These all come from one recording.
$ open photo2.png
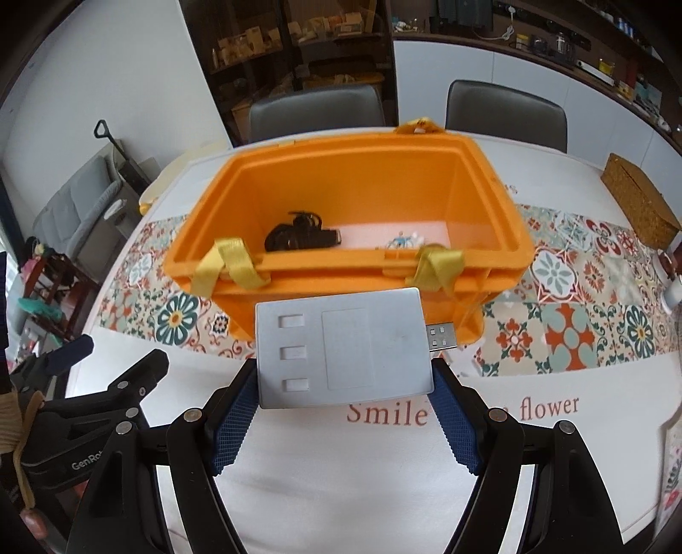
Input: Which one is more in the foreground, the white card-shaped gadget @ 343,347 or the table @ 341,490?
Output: The white card-shaped gadget
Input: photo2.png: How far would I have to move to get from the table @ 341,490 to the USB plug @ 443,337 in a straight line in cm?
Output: 19.6 centimetres
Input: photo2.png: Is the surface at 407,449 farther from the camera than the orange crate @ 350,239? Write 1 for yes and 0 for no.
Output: 0
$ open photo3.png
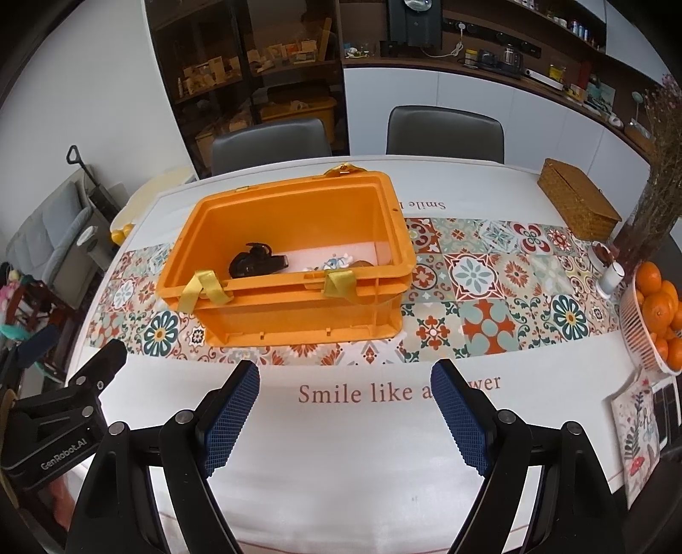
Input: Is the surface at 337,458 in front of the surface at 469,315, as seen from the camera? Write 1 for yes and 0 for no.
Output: 1
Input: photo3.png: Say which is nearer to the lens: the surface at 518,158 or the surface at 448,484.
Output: The surface at 448,484
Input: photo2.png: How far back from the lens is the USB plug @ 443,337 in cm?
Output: 11.9 centimetres
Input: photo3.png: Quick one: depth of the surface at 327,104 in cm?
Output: 104.6 centimetres
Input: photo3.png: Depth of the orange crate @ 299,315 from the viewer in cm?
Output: 32.2 centimetres
